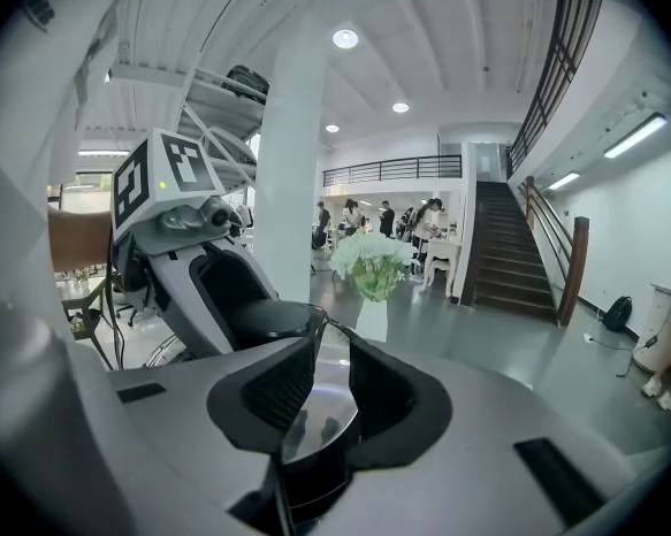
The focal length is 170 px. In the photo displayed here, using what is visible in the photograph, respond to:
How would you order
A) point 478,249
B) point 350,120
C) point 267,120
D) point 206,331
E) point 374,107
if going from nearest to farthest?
1. point 206,331
2. point 267,120
3. point 478,249
4. point 374,107
5. point 350,120

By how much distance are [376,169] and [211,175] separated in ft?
23.866

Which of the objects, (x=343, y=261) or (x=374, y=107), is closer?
(x=343, y=261)

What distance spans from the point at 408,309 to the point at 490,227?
2.682 metres

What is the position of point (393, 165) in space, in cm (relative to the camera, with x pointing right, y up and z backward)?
(221.5, 388.2, -577.8)

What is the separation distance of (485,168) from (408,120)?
3.323 meters

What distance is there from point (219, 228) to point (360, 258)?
22.8 centimetres

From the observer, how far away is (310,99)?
717 mm

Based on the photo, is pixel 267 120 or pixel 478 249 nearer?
pixel 267 120

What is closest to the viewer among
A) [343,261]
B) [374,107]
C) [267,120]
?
[343,261]

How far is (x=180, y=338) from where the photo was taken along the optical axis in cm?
8.9

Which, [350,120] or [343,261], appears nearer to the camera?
[343,261]

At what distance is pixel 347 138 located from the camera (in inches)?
245.04

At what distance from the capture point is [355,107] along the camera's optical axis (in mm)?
5105

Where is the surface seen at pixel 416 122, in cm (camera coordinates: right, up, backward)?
(307.1, 538.1, -489.8)

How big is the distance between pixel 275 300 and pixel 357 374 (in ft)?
0.335

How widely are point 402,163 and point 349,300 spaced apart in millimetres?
5962

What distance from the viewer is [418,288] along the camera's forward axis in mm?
2600

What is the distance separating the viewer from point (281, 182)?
0.761 metres

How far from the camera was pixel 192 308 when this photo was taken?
0.092 m

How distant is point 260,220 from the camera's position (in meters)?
0.821

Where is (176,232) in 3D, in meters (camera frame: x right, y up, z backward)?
(-0.119, 0.024, -0.101)

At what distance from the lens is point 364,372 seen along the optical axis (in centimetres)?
9.1
